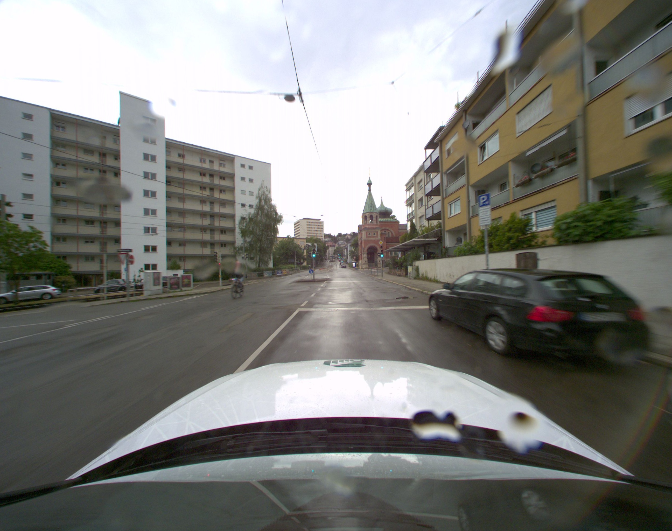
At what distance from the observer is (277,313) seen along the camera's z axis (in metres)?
7.84

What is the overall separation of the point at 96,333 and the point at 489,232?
51.1 ft

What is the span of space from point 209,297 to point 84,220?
43.0 metres

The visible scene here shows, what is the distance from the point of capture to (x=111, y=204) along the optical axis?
40841mm

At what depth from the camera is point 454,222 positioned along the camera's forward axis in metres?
22.6

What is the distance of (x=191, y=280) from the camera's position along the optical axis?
19.5m

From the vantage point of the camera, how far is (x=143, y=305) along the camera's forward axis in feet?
36.7

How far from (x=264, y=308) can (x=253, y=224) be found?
42042 mm

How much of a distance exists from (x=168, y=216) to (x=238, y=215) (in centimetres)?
1209

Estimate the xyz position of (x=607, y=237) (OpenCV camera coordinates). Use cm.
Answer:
(731, -72, 690)

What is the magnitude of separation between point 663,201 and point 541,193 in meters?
9.52

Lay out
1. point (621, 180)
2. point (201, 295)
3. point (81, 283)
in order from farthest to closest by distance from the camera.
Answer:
1. point (81, 283)
2. point (201, 295)
3. point (621, 180)

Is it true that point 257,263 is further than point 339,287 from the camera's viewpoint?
Yes

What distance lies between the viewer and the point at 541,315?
3499 mm

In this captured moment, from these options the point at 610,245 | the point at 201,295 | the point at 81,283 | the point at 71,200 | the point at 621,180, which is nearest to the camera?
the point at 610,245

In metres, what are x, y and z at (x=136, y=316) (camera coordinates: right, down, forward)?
(-6.53, 1.67, 8.04)

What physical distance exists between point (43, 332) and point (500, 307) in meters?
10.4

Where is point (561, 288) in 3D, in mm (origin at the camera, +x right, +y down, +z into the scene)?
(3111, 343, 3534)

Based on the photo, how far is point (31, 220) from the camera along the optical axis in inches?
1369

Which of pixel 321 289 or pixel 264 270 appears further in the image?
pixel 264 270

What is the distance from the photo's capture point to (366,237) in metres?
67.1

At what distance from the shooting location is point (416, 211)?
134 feet

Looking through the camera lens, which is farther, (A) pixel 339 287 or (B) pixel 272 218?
(B) pixel 272 218
